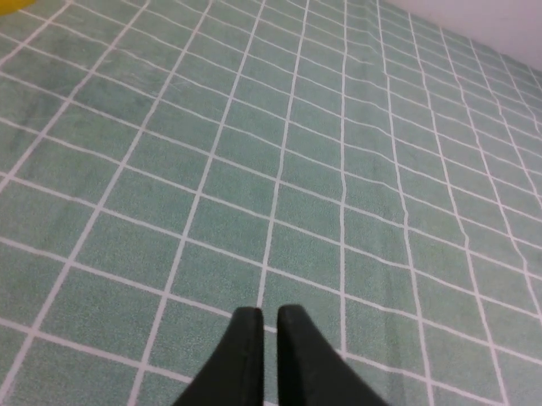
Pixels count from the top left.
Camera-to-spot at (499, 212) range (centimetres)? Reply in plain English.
Along the camera's viewing axis, the spot at (499, 212) is 39 cm out.
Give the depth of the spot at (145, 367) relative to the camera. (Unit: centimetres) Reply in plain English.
The camera's distance to the spot at (145, 367) comes out to 20 cm.
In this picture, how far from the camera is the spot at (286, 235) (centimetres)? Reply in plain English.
The camera's distance to the spot at (286, 235) comes out to 29 cm.
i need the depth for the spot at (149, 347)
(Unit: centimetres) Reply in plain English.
Looking through the camera, the spot at (149, 347) is about 21 cm away.
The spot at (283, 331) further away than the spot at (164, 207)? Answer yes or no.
No
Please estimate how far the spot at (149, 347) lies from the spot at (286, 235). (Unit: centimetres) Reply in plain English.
Between the spot at (149, 347) and the spot at (286, 235), the distance is 11 cm.
